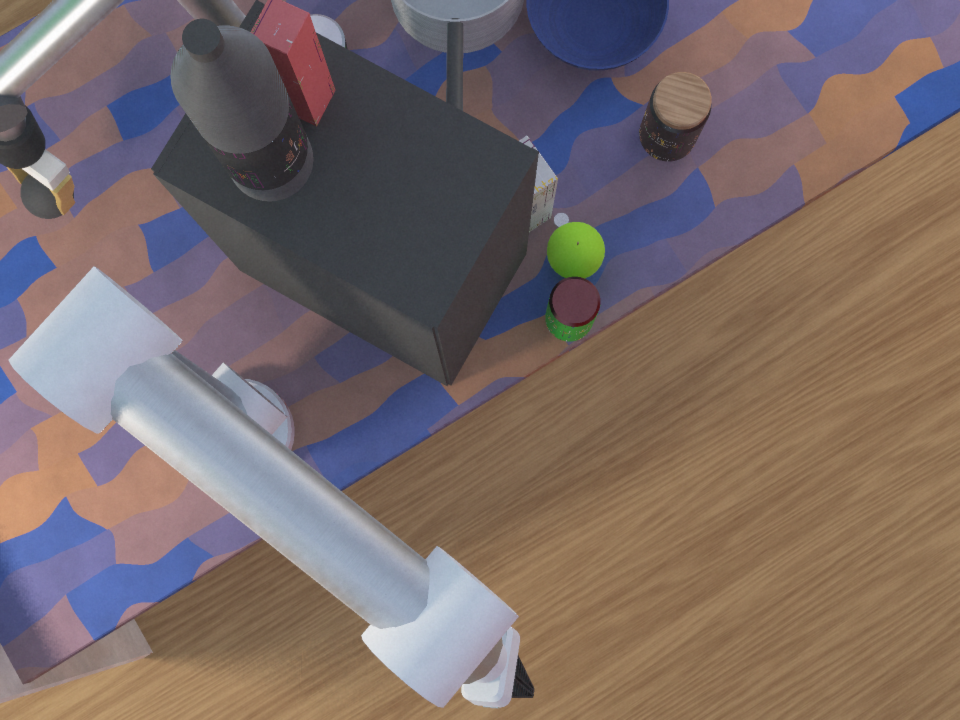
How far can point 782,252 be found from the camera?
7.713 feet

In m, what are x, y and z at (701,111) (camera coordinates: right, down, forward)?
(0.286, -0.321, 1.599)

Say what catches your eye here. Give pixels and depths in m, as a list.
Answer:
- box [296,57]: 1.121 m
- can [572,308]: 1.583 m

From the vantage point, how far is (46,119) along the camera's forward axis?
1754 mm

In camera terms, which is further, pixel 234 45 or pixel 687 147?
pixel 687 147

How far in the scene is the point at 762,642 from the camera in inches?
88.28

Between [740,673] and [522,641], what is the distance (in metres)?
0.40

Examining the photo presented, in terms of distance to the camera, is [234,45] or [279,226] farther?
[279,226]

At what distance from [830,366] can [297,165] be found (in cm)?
139.7

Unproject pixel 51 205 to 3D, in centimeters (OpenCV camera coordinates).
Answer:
(-55.3, -19.9, 159.6)

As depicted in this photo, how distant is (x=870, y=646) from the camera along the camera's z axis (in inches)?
88.18

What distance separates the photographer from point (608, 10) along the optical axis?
5.799 ft

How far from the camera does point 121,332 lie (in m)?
1.13

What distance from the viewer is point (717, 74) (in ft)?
5.76

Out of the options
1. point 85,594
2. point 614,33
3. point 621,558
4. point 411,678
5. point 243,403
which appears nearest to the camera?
point 411,678

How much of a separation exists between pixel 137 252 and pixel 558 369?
34.63 inches

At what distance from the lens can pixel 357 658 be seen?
7.362 ft

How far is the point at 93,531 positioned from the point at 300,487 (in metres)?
0.61
